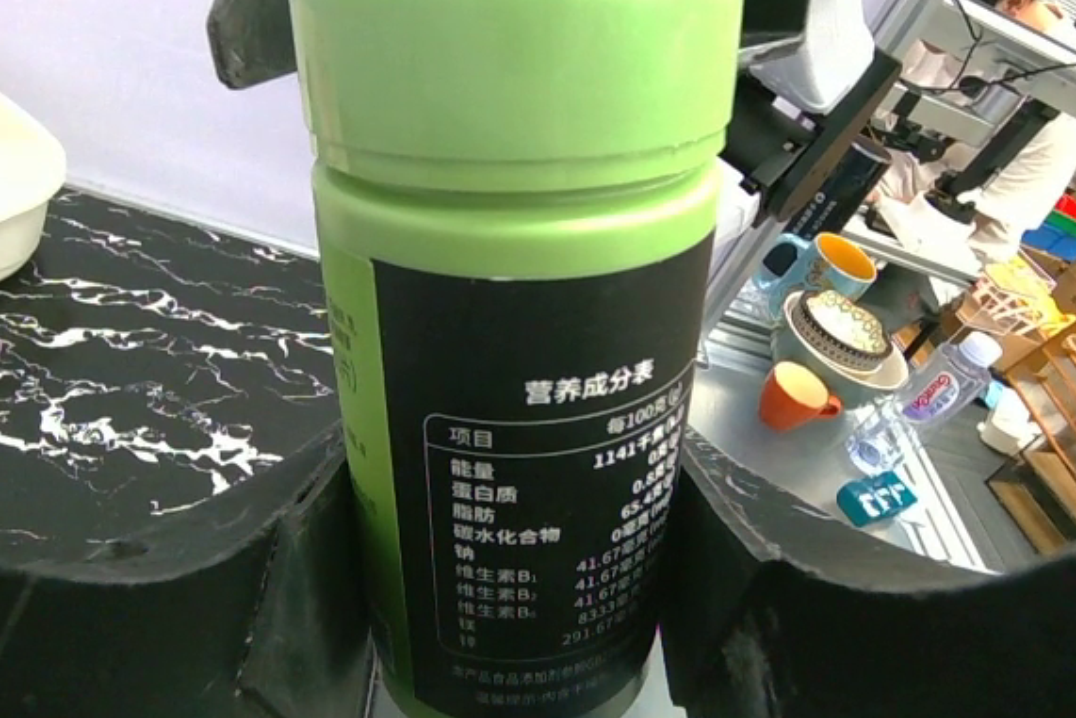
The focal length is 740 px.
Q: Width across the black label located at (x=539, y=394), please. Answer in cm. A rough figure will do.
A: 4 cm
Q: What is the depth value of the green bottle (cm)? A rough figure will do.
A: 6 cm
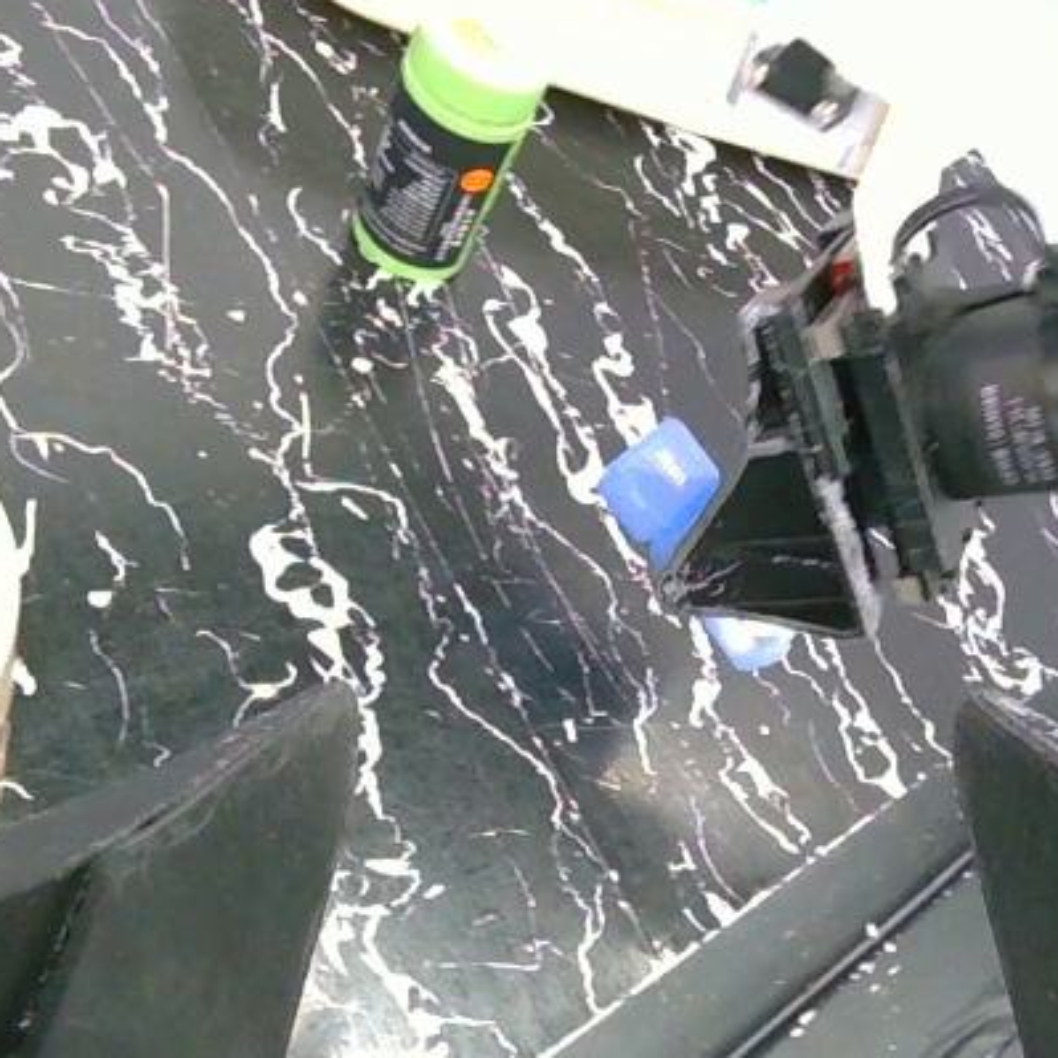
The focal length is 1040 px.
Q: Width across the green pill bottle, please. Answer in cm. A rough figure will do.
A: 4 cm
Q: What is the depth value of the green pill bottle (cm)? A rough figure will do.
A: 36 cm
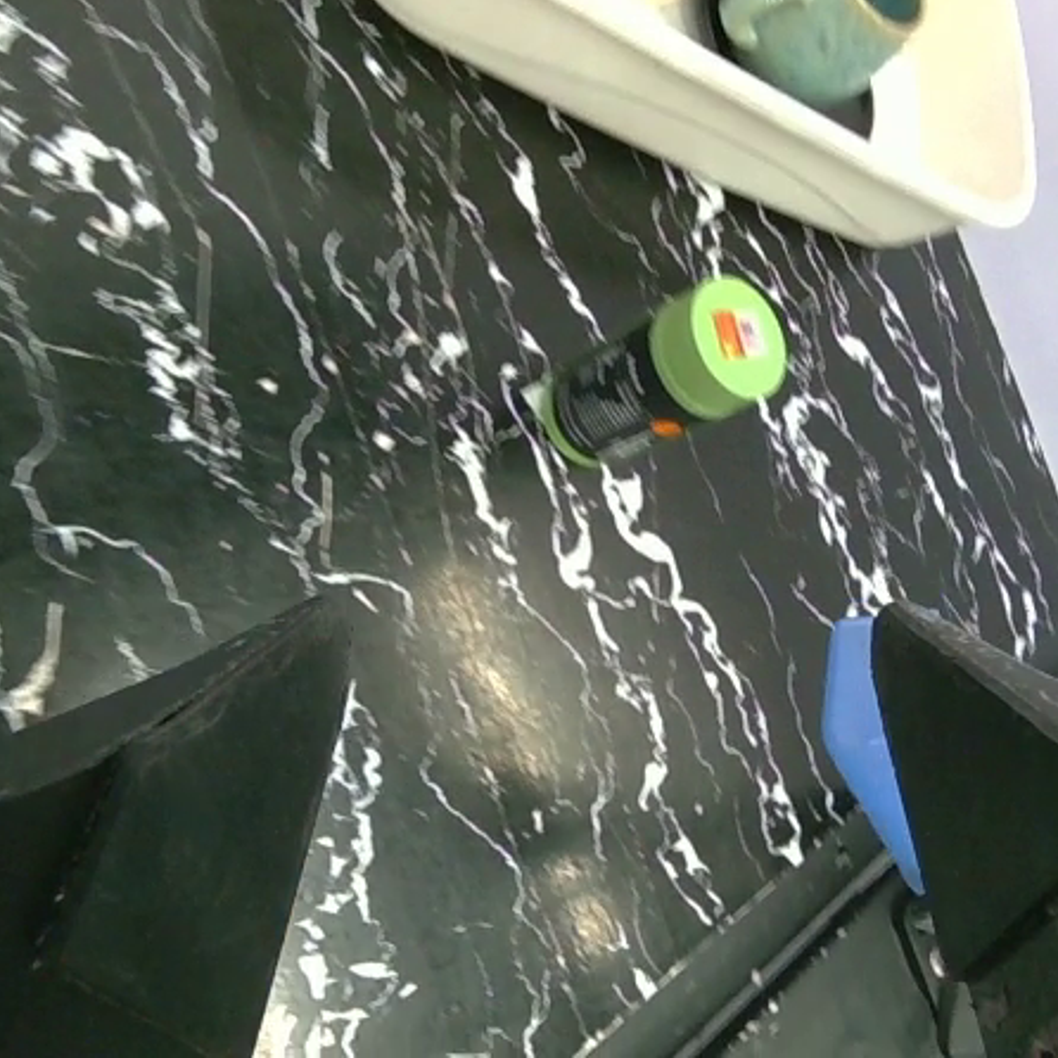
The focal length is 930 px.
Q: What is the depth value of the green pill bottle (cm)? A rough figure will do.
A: 34 cm
